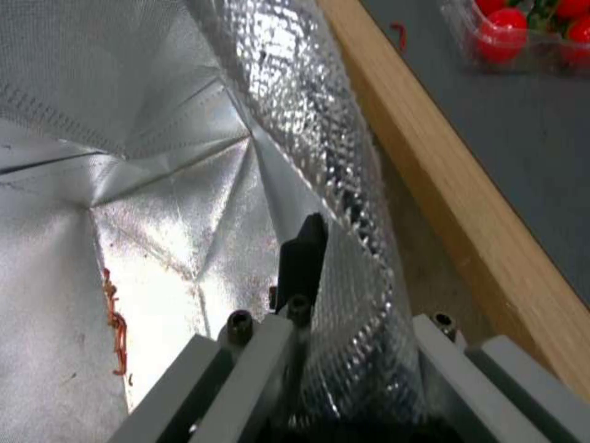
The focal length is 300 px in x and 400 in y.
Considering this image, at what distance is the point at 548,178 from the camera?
20.4 cm

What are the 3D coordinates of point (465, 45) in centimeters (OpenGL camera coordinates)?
(14.0, 10.9, -24.3)

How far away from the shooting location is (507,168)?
0.204 meters

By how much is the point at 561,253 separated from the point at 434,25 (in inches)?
6.84

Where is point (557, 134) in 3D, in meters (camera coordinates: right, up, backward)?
(0.198, 0.050, -0.223)

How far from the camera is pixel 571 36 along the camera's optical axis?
0.226 meters

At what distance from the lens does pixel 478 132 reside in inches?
8.51

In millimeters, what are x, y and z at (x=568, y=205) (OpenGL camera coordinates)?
(182, 9, -196)

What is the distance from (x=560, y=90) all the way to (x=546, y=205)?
0.337ft

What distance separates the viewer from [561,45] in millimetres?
224

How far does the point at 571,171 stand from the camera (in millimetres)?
209

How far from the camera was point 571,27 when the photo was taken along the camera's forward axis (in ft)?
0.743

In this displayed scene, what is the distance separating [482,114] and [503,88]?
3.6 cm

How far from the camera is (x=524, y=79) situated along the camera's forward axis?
24.4 centimetres

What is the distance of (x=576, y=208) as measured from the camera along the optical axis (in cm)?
19.6
